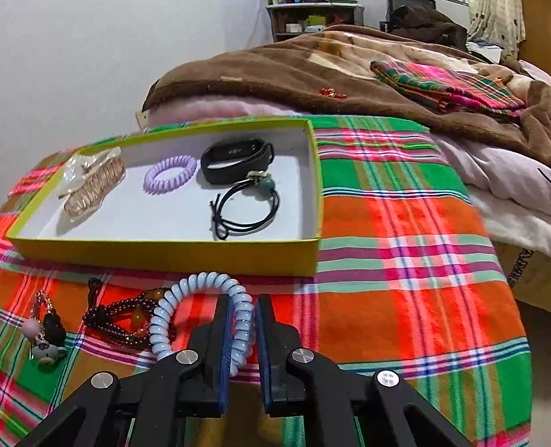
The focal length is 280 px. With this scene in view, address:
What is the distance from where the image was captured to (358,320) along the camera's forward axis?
0.136 m

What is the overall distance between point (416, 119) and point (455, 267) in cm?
31.5

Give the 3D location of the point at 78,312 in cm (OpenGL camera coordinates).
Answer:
(-13.5, -6.2, -14.9)

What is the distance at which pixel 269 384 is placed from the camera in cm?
7.0

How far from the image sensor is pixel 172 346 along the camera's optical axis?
13.4 cm

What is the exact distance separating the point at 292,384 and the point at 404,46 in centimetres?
113.2

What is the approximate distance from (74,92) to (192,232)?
40.19 inches

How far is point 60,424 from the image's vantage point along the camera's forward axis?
0.123ft

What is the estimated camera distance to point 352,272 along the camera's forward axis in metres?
0.160

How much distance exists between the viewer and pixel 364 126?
0.970ft

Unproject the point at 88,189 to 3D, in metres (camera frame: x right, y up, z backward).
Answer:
(-0.176, 0.034, -0.218)

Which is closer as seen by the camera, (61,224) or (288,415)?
(288,415)

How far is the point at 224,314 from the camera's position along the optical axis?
10.1 cm

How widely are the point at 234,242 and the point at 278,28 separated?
2.411m

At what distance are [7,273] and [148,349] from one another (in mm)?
201

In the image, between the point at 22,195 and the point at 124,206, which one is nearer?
the point at 124,206

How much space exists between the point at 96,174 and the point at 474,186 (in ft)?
1.706

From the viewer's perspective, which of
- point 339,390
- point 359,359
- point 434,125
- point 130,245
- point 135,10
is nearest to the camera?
point 339,390

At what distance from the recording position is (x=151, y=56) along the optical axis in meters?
1.022

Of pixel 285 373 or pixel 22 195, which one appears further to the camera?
pixel 22 195

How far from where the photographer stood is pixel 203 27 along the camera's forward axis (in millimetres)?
1250

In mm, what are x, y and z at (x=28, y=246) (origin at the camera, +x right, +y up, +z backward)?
(-211, -17, -166)

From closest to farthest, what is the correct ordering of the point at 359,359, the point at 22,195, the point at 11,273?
1. the point at 359,359
2. the point at 11,273
3. the point at 22,195
